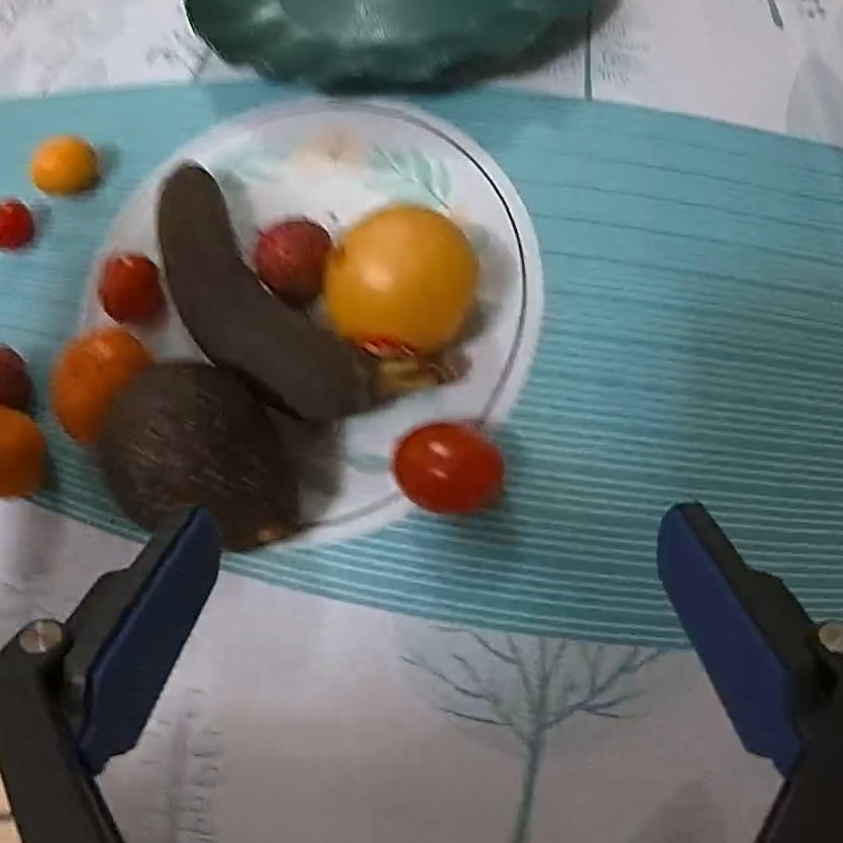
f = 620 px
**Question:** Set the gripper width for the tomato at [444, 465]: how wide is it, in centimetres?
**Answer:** 3.5 cm

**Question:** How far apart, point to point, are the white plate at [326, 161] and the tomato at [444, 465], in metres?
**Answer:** 0.153 m

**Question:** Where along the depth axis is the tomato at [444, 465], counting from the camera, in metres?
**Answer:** 0.188 m

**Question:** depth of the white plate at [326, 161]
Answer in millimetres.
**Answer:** 268 mm

